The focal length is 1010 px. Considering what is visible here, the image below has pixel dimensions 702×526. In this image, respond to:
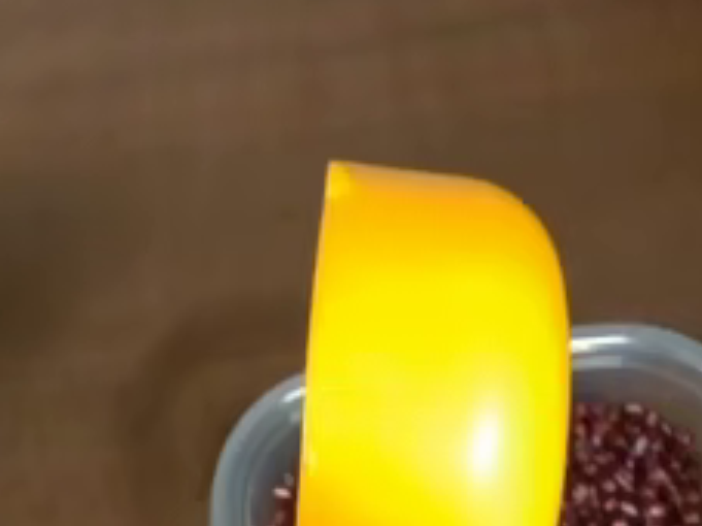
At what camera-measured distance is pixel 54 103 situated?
436mm

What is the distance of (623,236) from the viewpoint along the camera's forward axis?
40.3 cm

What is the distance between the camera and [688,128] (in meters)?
0.429

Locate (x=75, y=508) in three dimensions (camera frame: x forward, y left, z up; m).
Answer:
(0.347, 0.097, -0.087)

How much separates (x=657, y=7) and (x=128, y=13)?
23.9 cm

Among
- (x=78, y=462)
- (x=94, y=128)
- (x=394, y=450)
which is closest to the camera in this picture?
(x=394, y=450)

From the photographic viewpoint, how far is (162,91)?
0.439 m

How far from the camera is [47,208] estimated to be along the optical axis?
0.409 meters

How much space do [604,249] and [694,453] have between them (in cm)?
11.2

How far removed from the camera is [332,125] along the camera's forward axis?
43.0 cm

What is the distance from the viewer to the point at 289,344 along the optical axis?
379 mm

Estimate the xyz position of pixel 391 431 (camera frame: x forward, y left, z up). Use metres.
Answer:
(0.109, -0.004, -0.018)

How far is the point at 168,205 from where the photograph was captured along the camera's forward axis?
409 mm

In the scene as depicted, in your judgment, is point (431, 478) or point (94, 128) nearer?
point (431, 478)

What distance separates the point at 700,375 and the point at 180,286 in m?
0.196

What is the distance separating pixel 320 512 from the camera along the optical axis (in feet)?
0.352

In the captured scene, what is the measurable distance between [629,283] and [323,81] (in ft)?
0.510

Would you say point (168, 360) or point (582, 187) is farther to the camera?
point (582, 187)

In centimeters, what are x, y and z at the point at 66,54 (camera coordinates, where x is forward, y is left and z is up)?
(44.9, 12.7, 9.3)

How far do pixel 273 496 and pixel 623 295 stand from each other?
0.551 feet

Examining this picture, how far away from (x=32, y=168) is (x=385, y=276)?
33.6 cm

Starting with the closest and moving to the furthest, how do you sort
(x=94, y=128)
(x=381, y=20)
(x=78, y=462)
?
(x=78, y=462)
(x=94, y=128)
(x=381, y=20)

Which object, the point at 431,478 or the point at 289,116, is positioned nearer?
the point at 431,478
